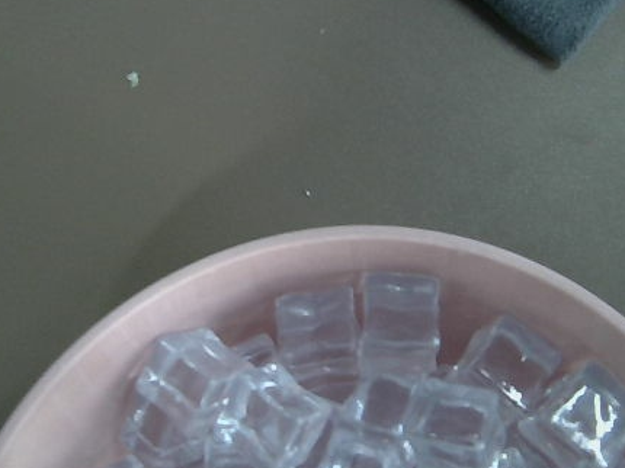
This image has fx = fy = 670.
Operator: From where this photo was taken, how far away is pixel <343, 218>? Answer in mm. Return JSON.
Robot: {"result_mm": 265}
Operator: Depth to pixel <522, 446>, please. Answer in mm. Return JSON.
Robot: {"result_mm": 187}
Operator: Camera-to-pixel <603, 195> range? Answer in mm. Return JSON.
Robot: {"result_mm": 275}
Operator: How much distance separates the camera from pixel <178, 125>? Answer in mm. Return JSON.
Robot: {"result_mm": 265}
